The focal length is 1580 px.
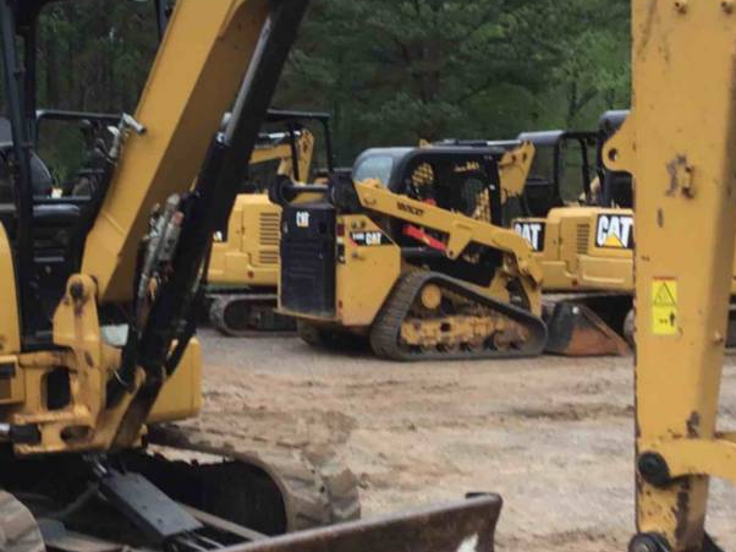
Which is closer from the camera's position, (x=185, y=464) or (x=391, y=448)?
(x=185, y=464)

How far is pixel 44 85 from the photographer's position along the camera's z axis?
22.5 ft

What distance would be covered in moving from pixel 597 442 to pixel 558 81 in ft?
90.7

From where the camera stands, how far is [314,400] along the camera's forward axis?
40.5 ft

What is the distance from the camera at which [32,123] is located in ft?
19.1

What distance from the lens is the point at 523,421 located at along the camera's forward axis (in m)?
11.4

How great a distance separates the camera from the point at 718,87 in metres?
4.23

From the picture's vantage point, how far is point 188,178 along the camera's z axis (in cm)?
570

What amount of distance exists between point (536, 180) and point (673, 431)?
1512 centimetres

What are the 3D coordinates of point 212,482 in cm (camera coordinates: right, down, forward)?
(-65, 86, 655)

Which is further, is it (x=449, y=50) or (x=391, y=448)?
(x=449, y=50)

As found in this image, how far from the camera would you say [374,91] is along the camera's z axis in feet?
116

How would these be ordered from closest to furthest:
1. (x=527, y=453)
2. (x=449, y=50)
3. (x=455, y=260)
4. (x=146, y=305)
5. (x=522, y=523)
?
(x=146, y=305)
(x=522, y=523)
(x=527, y=453)
(x=455, y=260)
(x=449, y=50)

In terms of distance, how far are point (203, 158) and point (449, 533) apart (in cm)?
171

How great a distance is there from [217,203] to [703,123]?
6.56 feet

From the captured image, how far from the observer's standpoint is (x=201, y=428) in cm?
770

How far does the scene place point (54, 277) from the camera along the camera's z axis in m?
6.04

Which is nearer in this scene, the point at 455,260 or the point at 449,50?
the point at 455,260

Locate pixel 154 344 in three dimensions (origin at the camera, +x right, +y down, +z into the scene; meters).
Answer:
(-0.79, 0.25, 5.83)

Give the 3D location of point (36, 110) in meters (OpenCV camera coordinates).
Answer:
(-1.25, -0.63, 5.88)

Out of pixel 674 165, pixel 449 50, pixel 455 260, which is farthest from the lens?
pixel 449 50

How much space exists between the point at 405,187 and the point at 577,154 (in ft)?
21.5

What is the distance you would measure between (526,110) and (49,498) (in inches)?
1244
